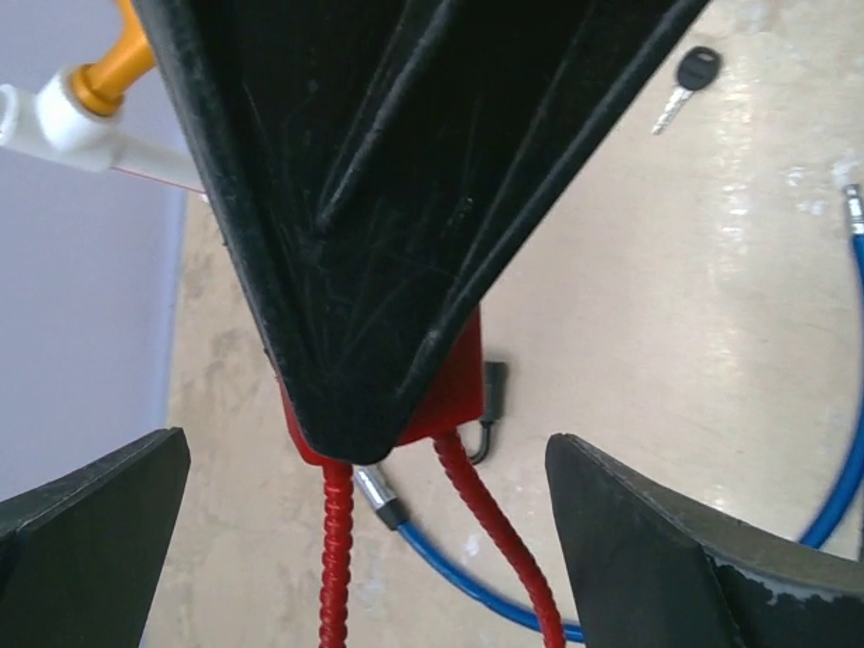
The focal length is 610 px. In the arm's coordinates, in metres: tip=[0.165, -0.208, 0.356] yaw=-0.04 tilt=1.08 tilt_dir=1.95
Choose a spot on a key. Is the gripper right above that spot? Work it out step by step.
Key: pixel (700, 63)
Where the gripper would land: (675, 415)
Offset right in the image ≈ 0.029 m
Offset up in the image ≈ 0.246 m
Image right, in the arm's axes = (cos(yaw), sin(yaw)) = (cos(-0.04), sin(-0.04)) = (0.999, -0.040)
Image up, in the arm's axes = (-sin(yaw), cos(yaw)) = (0.040, 0.999)
Move = offset right × image right + offset up × image up = 0.029 × (0.999, -0.040) + 0.246 × (0.040, 0.999) = (0.039, 0.245) m
Goal = tip + move = (0.165, -0.208) + (0.039, 0.245) = (0.204, 0.037) m
Length of the move = √(0.039² + 0.245²) = 0.248 m
Lined up (within 0.02 m)? 0.248 ≥ 0.02, so no
